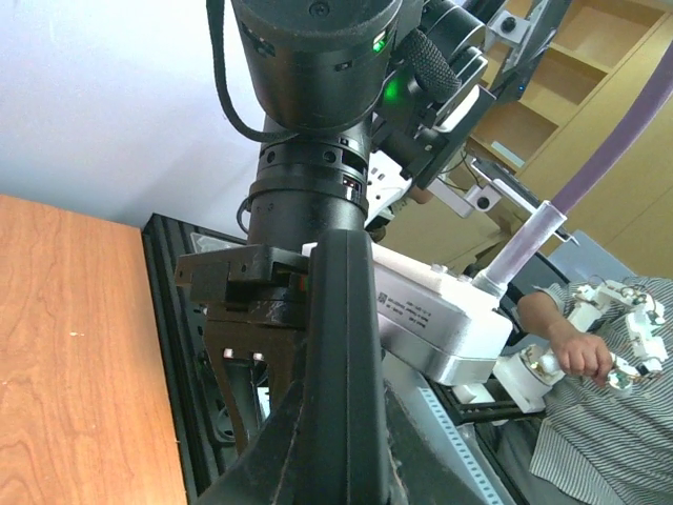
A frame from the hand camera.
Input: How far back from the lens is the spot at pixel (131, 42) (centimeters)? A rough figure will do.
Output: About 53 centimeters
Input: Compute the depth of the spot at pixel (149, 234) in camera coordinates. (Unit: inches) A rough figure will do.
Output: About 26 inches
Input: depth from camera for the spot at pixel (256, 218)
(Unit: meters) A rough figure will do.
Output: About 0.20 meters
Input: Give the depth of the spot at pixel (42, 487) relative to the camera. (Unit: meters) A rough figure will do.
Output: About 0.32 meters
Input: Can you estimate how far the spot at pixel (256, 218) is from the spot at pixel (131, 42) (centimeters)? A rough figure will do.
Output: About 48 centimeters
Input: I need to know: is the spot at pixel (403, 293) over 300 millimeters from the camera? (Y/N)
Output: N
